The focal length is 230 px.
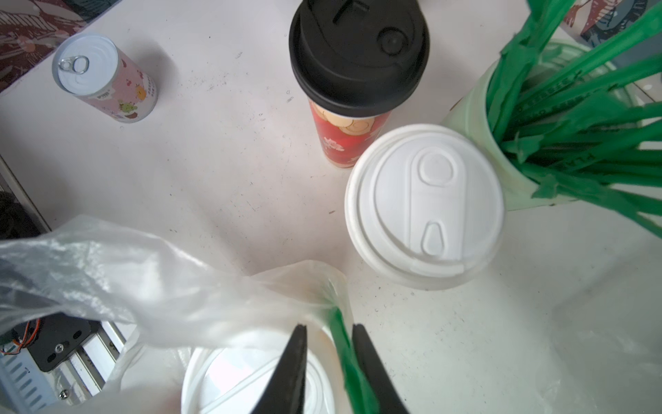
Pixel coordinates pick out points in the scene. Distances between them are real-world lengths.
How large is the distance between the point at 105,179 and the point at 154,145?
0.076m

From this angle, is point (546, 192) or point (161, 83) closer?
point (546, 192)

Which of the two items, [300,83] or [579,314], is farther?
[579,314]

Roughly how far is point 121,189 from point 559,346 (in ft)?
1.910

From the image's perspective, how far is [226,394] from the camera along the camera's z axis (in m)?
0.113

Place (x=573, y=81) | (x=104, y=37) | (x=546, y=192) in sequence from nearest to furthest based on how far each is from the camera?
1. (x=546, y=192)
2. (x=573, y=81)
3. (x=104, y=37)

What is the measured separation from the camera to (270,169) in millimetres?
311

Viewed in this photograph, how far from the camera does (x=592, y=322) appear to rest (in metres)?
0.283

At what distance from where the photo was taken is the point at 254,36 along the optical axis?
0.337m

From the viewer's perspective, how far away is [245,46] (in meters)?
0.335

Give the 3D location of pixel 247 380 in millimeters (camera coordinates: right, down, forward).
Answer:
(-40, 79, 112)

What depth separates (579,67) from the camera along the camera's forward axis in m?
0.164

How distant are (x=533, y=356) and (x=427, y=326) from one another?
13.0cm

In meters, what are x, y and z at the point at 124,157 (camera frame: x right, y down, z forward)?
(-0.276, -0.059, 0.314)

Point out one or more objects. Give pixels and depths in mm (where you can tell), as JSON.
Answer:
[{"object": "carrier bag", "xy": [143, 279]}, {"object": "straw cup", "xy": [476, 118], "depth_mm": 160}, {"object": "green straw", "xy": [346, 354], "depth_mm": 89}, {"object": "loose black-lid cup", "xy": [358, 53], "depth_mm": 132}]

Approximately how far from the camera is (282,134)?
0.317 m

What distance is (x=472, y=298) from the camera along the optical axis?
0.944ft

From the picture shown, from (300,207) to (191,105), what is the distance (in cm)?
20.5
